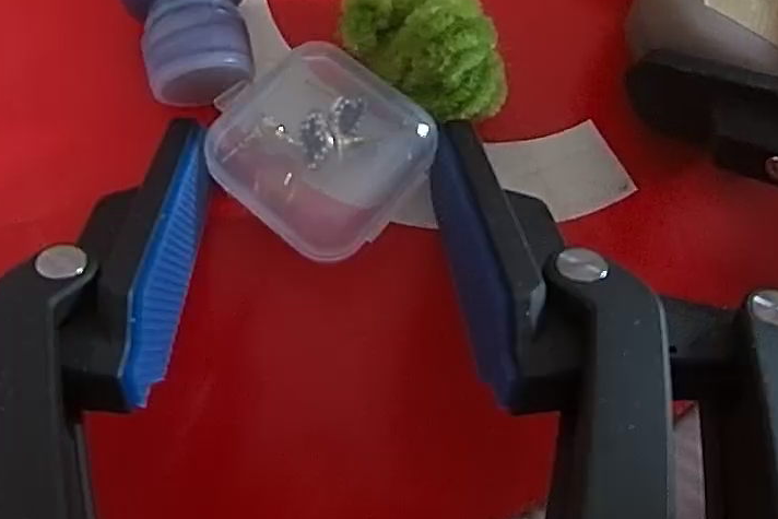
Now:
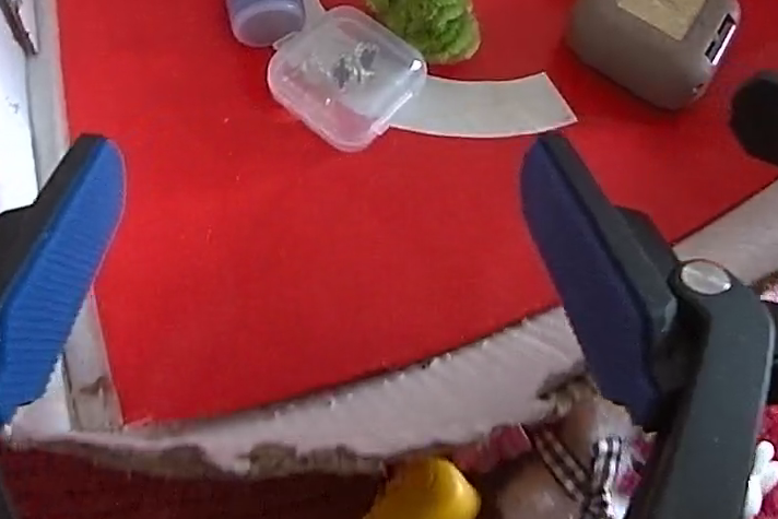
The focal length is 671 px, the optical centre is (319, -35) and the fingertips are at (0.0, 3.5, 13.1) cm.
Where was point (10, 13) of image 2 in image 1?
out of view
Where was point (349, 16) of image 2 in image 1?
[321, 55]
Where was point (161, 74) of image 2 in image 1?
[64, 140]
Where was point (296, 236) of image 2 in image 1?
[259, 387]
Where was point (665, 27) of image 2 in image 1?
[765, 31]
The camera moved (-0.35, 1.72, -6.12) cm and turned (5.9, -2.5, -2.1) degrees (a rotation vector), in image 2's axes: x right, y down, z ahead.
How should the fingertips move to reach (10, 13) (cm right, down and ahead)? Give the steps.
Same point in image 1: out of view, so can't triangulate
Depth by eye: about 17.8 cm
Right of the camera: about -8.9 cm
Down from the camera: about 1.4 cm
From the fingertips = (right, down, depth) - fingertips = (-8.9, 1.4, 17.8) - (0.0, 3.5, 13.1) = (-8.9, -2.1, 4.7) cm
Between the fingers? no
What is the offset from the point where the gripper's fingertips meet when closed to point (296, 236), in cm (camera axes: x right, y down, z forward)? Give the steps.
Same point in image 1: (259, 387)
Lens distortion: too large to triangulate
Depth by eye: about 15.2 cm
Right of the camera: about -0.6 cm
Down from the camera: about 6.5 cm
From the fingertips = (right, down, depth) - fingertips = (-0.6, 6.5, 15.2) - (0.0, 3.5, 13.1) = (-0.6, 3.0, 2.1) cm
Between the fingers? no
